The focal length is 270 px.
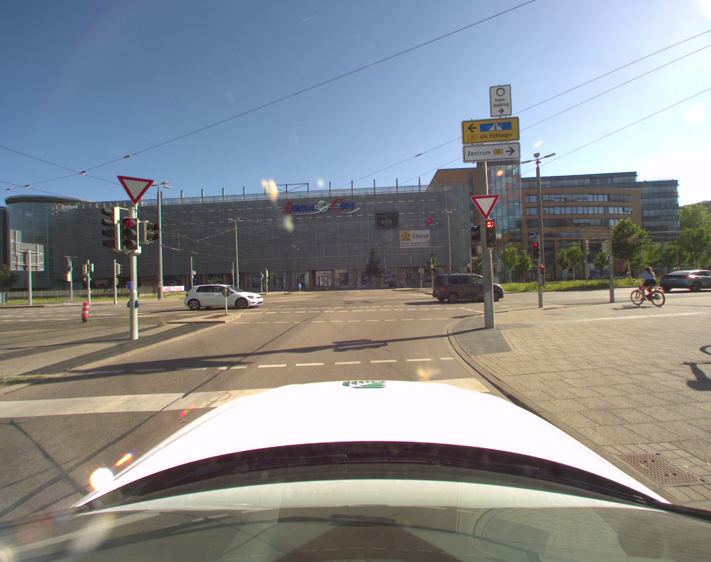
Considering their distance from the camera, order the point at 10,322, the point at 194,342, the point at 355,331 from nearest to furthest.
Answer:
the point at 194,342 → the point at 355,331 → the point at 10,322

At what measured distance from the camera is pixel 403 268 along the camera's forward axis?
213 feet

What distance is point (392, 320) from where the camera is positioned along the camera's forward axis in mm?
10216

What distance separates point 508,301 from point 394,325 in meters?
10.5

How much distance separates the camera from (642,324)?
7.07 meters

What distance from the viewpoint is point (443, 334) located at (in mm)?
7570

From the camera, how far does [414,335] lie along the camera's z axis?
7.41 metres

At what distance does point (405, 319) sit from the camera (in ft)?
33.5

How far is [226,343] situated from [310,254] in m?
58.1

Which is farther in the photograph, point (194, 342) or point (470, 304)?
point (470, 304)

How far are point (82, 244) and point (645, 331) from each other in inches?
3909

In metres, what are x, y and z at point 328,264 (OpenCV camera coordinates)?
(-7.66, -3.40, 63.17)

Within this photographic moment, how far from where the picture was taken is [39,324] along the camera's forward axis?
35.9 ft

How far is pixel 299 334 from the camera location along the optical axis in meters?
7.74

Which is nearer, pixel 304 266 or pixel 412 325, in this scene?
pixel 412 325

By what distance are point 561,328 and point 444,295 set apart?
9.06 m

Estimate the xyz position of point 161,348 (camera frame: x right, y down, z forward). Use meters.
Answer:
(-4.52, 1.56, 6.04)

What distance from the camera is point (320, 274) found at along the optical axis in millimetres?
66118

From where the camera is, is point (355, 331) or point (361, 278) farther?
point (361, 278)

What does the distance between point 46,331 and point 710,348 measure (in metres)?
17.1

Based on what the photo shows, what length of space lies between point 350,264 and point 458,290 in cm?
4752

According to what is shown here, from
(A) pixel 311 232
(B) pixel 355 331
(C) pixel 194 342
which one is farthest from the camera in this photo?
(A) pixel 311 232

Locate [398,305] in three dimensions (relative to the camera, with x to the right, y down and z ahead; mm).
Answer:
(2190, 1469, 15117)
